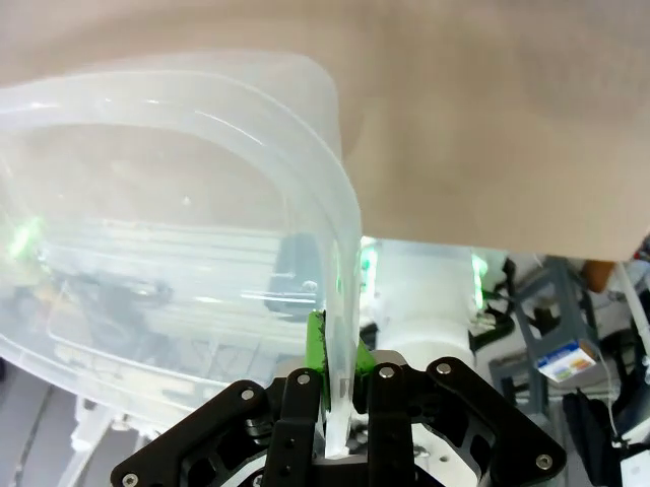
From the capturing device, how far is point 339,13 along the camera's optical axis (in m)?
0.19

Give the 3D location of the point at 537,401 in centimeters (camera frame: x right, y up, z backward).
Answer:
(122.9, -87.4, -176.1)

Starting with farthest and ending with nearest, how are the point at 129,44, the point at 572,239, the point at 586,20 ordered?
the point at 572,239, the point at 129,44, the point at 586,20

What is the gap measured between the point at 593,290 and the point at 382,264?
152.1cm

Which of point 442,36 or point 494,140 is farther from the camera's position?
point 494,140

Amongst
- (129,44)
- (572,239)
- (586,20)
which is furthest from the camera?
(572,239)

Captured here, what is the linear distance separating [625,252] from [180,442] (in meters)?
0.39

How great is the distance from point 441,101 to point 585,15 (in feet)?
0.40

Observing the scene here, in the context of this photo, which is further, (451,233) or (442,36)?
(451,233)

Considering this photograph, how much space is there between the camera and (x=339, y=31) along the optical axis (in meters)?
0.20

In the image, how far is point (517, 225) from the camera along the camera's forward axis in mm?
283

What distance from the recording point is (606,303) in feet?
4.99

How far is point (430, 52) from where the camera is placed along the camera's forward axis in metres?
0.20

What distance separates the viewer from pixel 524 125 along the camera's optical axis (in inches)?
8.69

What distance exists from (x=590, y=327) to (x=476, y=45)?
5.022 feet

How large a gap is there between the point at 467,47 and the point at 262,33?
0.424 ft

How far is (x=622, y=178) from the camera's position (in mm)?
228

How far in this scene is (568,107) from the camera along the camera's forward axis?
203 millimetres

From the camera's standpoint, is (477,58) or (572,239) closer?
(477,58)

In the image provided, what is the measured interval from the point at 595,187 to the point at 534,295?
1.44 m

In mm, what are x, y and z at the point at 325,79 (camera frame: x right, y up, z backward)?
(0, 112, -223)

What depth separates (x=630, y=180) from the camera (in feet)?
0.74

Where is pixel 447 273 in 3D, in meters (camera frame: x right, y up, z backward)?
(0.145, -0.027, -0.422)
